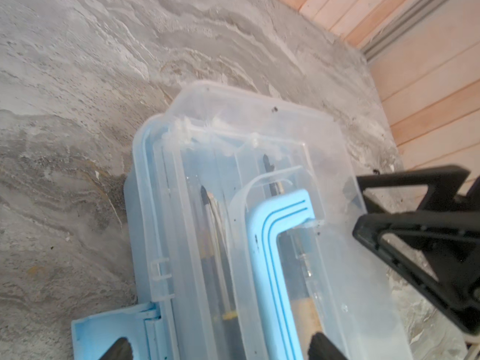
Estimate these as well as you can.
If the photo is rotated 180 degrees, on which side of the blue latch near [135, 322] does the light-blue handle near [282, 212] appear, left or right? Left.
Would moving the light-blue handle near [282, 212] a bit to the left, as the camera sees it, bring it sideways closer to the blue latch near [135, 322]? Yes.
